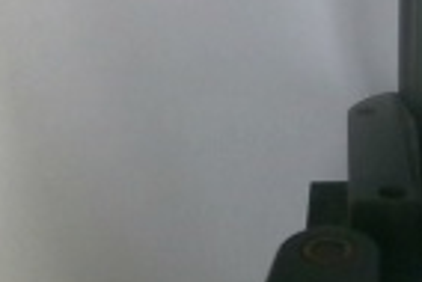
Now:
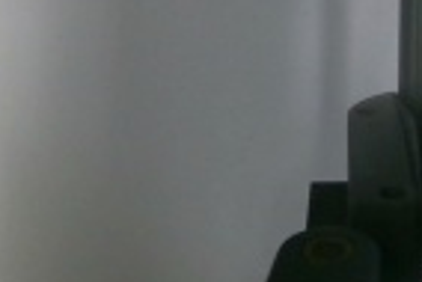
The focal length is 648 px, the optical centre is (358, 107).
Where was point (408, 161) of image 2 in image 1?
on the gripper
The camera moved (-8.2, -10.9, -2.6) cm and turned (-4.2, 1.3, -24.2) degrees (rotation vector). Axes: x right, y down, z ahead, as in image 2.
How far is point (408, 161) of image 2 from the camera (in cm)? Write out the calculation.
Match in image 1: it moves with the camera, so can't triangulate
Estimated depth ≈ 8.8 cm
